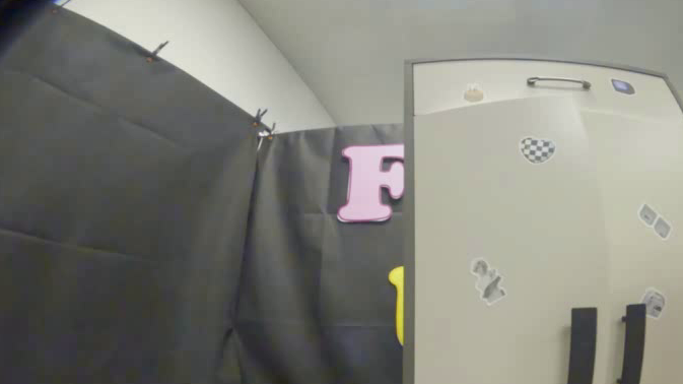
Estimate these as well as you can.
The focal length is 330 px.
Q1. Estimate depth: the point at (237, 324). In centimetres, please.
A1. Somewhere near 91.0 centimetres.

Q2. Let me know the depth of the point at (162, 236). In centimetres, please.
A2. That's 77.6 centimetres.

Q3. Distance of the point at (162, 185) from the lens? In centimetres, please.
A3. Roughly 81.8 centimetres from the viewpoint.

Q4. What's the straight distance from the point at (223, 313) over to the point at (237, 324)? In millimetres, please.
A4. I get 74 millimetres.

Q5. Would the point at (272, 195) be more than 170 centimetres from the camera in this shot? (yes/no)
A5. No

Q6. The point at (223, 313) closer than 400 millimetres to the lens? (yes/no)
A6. No

